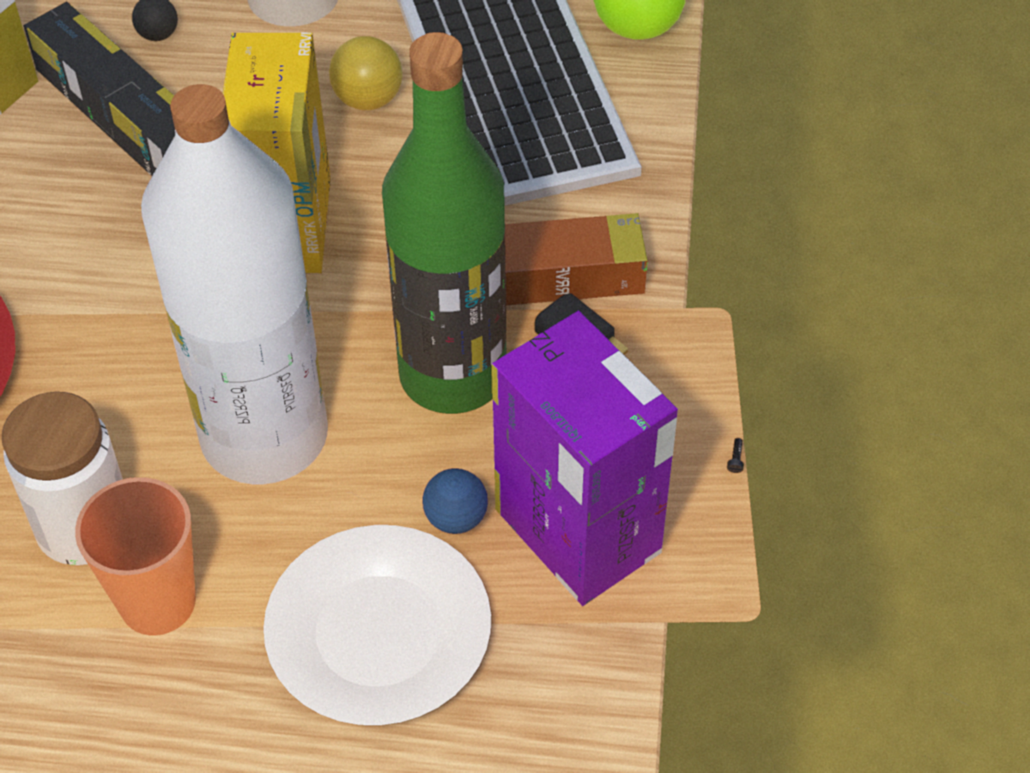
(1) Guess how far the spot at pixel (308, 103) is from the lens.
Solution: The camera is 125cm from the spot at pixel (308, 103).
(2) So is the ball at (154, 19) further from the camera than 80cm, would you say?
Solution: Yes
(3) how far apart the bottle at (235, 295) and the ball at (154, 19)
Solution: Close to 47cm.
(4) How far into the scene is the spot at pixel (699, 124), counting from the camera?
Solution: 255cm, roughly.
